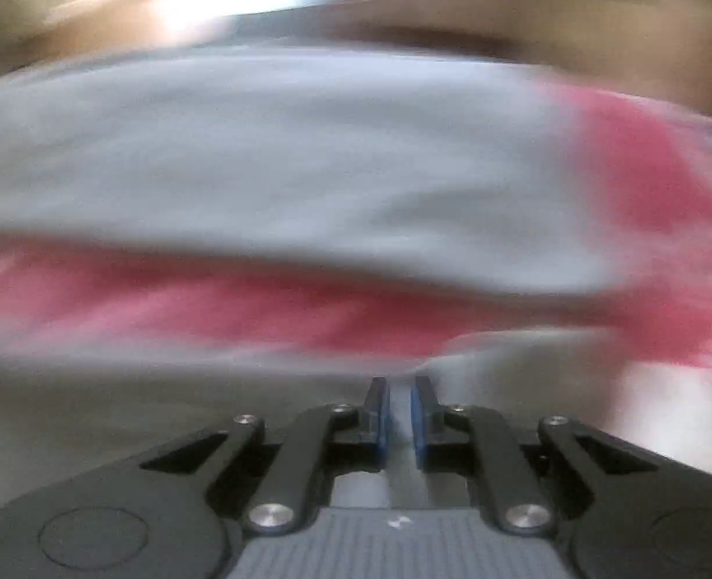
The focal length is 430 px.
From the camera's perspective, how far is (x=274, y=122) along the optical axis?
20.0 centimetres

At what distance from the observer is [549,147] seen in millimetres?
198

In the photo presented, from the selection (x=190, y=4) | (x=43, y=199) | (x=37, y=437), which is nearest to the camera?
(x=37, y=437)

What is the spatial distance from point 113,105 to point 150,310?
14.3 centimetres

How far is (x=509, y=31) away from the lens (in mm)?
948

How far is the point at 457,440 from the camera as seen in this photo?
8.6 cm

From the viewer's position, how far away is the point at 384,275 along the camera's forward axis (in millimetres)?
159

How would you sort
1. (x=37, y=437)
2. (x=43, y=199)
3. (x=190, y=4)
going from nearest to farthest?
(x=37, y=437) → (x=43, y=199) → (x=190, y=4)

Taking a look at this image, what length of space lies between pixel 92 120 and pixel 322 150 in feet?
0.46

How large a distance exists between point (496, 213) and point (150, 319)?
14.5 cm

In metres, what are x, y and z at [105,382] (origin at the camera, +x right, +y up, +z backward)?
(-0.092, -0.033, -0.137)

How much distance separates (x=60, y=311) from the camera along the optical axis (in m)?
0.15

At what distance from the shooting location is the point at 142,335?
0.470 feet

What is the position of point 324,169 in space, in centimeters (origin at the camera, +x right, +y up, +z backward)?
(-1.4, 5.2, -18.4)

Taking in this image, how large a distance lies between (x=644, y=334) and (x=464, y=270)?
0.269 ft

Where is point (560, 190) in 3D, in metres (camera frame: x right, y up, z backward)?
(0.095, 0.047, -0.185)

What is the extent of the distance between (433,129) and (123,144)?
15.8cm

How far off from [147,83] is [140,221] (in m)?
0.11

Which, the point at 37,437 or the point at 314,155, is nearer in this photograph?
the point at 37,437

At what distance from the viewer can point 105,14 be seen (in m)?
1.26

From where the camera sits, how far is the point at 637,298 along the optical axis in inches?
6.24

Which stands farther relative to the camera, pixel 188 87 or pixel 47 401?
pixel 188 87
